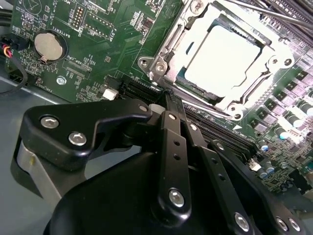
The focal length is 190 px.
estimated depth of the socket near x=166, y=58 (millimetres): 143
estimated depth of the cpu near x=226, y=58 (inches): 5.5
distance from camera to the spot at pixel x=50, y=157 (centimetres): 7.0
